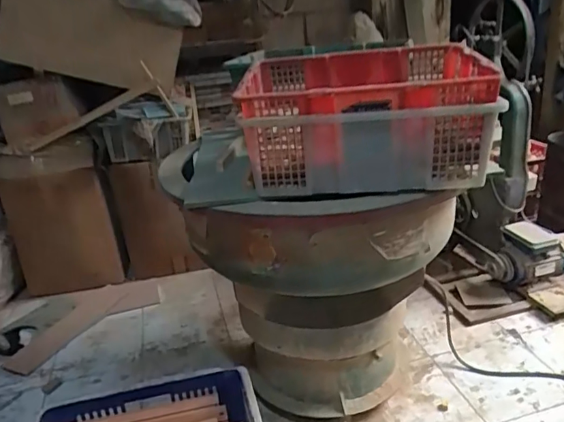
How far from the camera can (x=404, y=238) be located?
1035 millimetres

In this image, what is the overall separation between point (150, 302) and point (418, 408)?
3.832ft

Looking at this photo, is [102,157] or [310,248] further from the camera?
[102,157]

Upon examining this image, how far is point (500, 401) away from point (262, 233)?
35.67 inches

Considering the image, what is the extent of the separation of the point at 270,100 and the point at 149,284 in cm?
154.3

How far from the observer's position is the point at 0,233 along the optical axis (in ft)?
6.904

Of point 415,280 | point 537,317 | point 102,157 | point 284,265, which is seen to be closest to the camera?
point 284,265

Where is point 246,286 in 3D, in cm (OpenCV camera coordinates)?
(-8.4, 17.6, 115.3)

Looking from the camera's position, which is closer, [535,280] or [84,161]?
[535,280]

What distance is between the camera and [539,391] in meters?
1.406

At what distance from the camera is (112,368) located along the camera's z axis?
1646 millimetres

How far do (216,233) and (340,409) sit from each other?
0.661 meters

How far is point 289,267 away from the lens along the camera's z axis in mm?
1022

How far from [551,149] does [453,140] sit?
5.231 ft

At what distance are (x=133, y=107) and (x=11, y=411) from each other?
117.8 centimetres

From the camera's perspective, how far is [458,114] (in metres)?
0.873

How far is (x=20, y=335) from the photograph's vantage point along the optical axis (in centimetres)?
189.5

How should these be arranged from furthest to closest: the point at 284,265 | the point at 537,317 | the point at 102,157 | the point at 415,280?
the point at 102,157
the point at 537,317
the point at 415,280
the point at 284,265

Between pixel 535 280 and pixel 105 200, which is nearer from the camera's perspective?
pixel 535 280

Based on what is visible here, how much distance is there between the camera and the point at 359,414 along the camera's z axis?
53.20 inches

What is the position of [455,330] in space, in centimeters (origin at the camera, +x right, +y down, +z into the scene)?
(59.4, 40.9, 168.6)

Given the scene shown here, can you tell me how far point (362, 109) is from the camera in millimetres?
878

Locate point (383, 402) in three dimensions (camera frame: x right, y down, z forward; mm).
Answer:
(287, 540, 1387)
